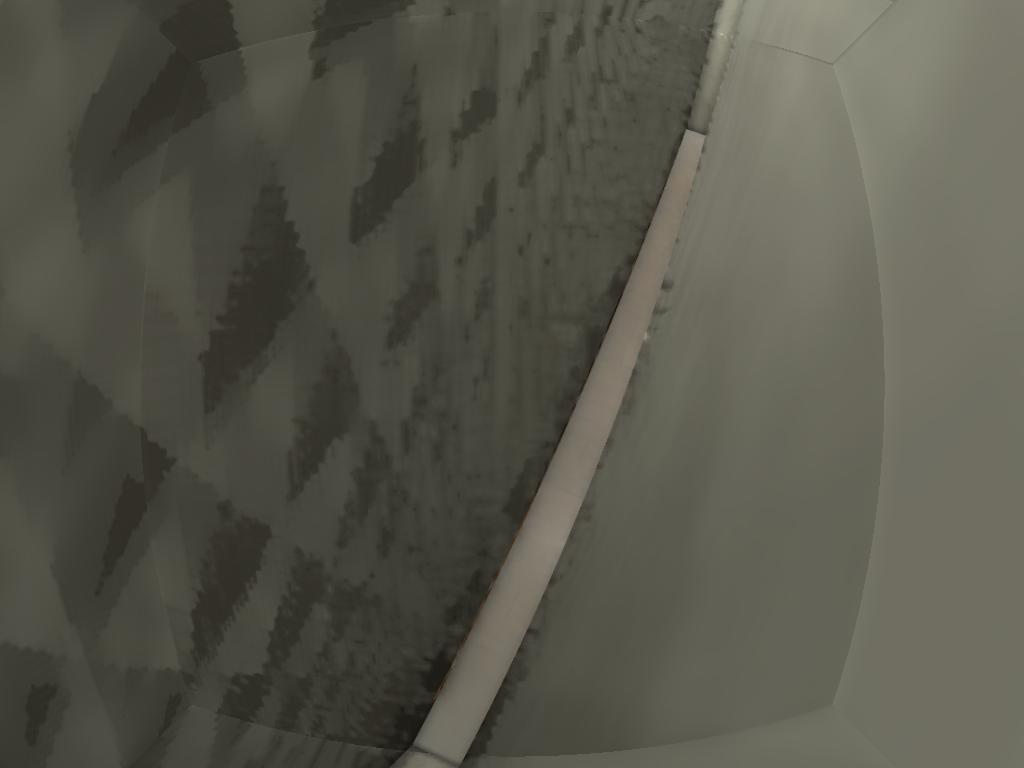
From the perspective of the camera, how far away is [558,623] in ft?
1.104

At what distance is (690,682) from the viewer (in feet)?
0.219

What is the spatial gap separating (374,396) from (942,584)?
0.143m

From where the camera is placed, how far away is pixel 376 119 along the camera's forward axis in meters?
0.091

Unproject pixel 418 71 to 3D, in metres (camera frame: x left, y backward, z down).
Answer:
(0.022, -0.095, -0.075)

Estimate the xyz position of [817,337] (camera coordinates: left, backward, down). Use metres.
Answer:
(-0.056, -0.075, -0.009)

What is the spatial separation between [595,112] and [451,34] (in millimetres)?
198

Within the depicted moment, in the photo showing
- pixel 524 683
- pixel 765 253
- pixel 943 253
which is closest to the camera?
pixel 943 253

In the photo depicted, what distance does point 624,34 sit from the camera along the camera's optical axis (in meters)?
0.255

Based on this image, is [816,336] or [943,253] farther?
[816,336]

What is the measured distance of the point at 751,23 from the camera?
0.516m

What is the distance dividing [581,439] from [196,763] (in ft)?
3.391

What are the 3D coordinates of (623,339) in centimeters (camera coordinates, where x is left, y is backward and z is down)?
(-30.2, -125.6, -12.0)

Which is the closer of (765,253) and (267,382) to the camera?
(267,382)

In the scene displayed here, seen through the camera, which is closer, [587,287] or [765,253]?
[765,253]

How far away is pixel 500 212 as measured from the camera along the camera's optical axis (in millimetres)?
186

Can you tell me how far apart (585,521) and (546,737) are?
0.449 m

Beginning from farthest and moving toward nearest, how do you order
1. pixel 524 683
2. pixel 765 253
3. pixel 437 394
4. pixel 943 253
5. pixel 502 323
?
pixel 524 683, pixel 502 323, pixel 437 394, pixel 765 253, pixel 943 253

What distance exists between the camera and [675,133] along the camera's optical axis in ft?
3.929

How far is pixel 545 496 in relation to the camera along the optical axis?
3.330 feet

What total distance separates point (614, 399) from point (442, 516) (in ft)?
3.011

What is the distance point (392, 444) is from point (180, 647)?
10.5cm

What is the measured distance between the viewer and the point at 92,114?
0.035 metres
